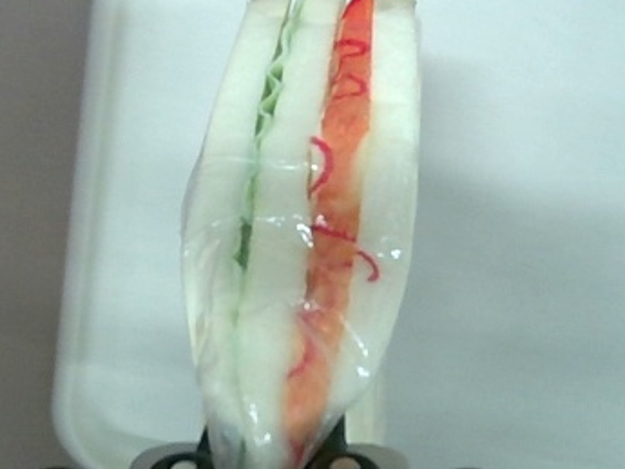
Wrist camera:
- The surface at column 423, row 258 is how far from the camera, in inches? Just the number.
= 11.7
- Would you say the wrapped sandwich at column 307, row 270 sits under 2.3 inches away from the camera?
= no
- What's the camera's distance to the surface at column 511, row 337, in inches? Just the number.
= 12.0
